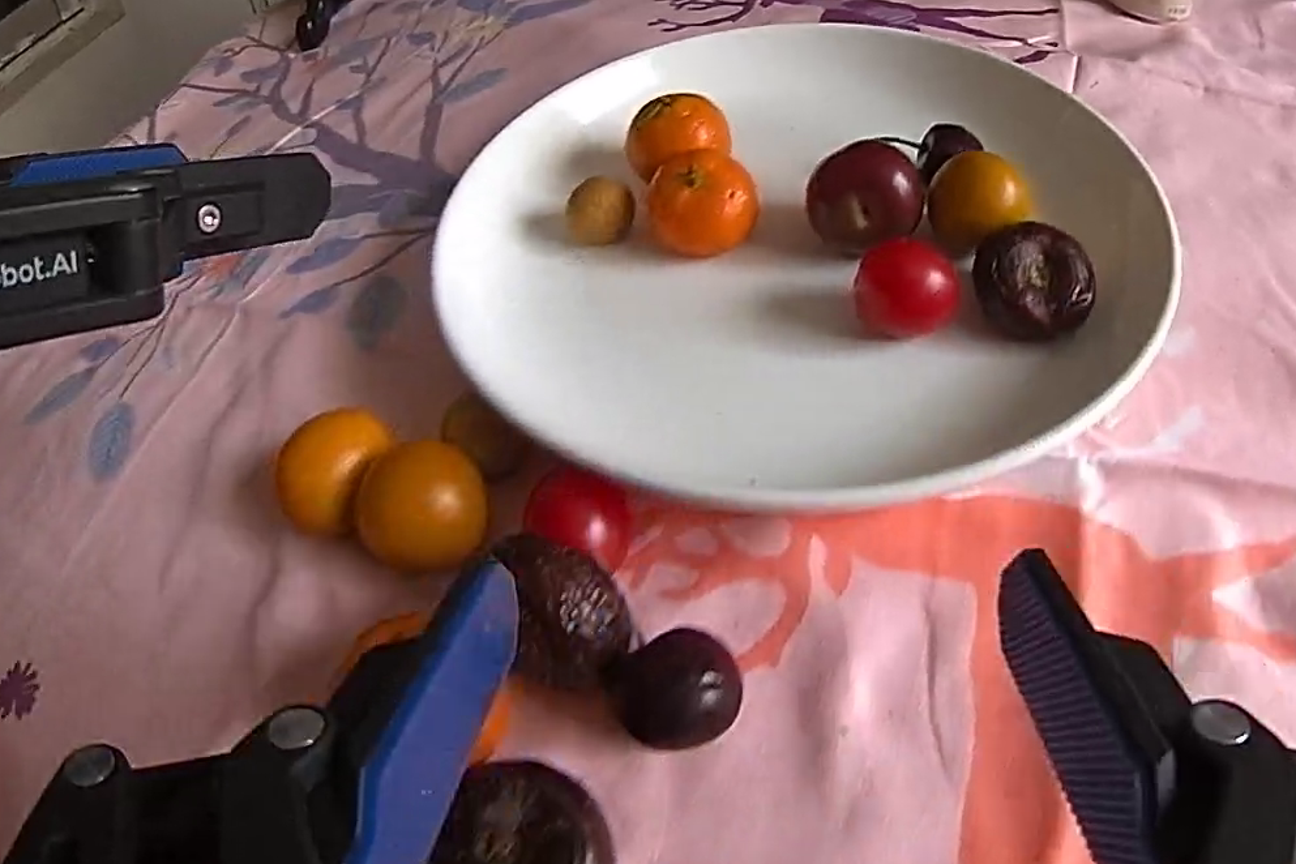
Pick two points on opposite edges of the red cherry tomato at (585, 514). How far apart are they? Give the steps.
Actual size ≈ 2.9 cm
Edge pixels: (533, 489), (635, 538)
Apparent size = √((635 − 533)² + (538 − 489)²) = 113 px
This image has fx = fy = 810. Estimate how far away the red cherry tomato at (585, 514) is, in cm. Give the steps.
Distance from the camera = focal length × actual size / apparent size = 810 × 2.9 / 113 = 20.8 cm
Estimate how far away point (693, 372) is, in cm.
24.7
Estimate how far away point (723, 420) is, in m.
0.234
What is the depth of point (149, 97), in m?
1.041
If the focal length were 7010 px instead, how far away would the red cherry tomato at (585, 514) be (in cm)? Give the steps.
Distance from the camera = focal length × actual size / apparent size = 7010 × 2.9 / 113 = 179.9 cm
